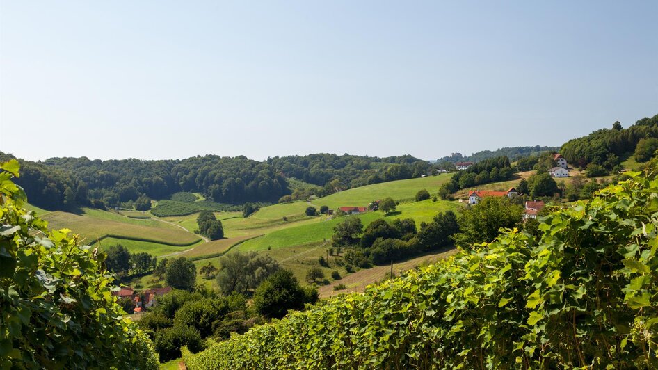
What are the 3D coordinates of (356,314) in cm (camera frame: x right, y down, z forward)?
(45, 212, 625)

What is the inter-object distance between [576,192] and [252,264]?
206 ft

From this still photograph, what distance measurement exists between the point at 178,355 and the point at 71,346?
32.6 meters

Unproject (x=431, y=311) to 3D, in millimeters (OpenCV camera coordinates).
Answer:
(1131, 1392, 4219)

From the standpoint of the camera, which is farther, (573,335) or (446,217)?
(446,217)

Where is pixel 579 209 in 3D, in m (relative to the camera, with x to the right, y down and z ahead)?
(1.73, 0.17, 2.64)

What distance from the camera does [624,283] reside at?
2.47 m

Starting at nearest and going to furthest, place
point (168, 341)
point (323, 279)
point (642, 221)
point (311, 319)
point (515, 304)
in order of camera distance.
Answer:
point (642, 221) → point (515, 304) → point (311, 319) → point (168, 341) → point (323, 279)

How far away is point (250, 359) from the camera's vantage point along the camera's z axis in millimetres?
11188

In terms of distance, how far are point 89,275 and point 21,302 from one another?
186 cm

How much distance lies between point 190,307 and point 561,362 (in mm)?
39842

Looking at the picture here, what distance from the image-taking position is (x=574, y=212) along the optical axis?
8.61ft

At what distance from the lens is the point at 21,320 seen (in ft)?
6.54

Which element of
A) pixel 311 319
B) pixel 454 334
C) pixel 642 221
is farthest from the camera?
pixel 311 319

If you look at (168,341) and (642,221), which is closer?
(642,221)

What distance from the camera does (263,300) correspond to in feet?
126

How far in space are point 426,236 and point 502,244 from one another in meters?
78.7

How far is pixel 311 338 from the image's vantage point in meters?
7.90

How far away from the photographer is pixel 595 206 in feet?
8.75

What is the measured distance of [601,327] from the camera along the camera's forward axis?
2.52 meters

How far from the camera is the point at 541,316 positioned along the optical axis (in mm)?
2627

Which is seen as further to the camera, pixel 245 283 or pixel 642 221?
pixel 245 283

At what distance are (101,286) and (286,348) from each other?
5987 mm
